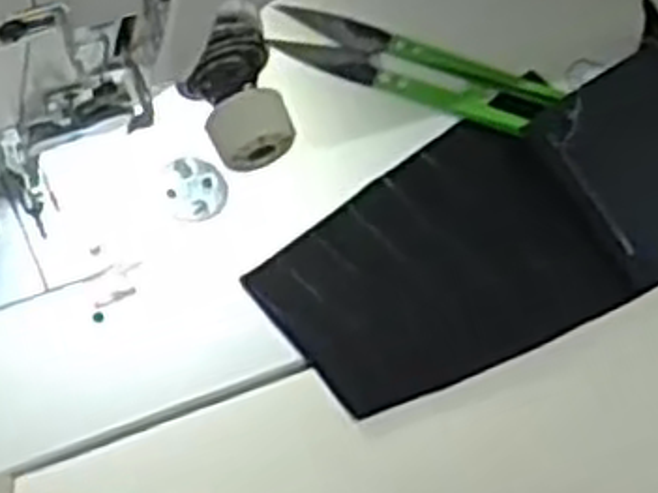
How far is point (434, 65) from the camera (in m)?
0.444
